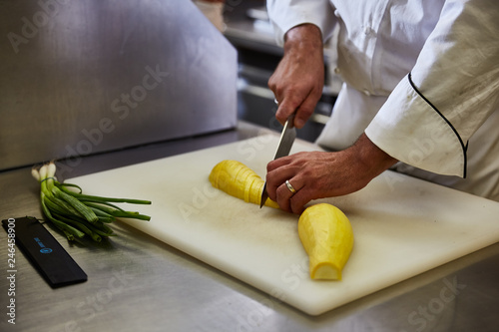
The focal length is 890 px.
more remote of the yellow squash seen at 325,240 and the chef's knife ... chef's knife
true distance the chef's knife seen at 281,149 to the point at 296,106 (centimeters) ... 9
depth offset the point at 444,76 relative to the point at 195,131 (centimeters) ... -51
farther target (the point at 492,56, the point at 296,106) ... point at 296,106
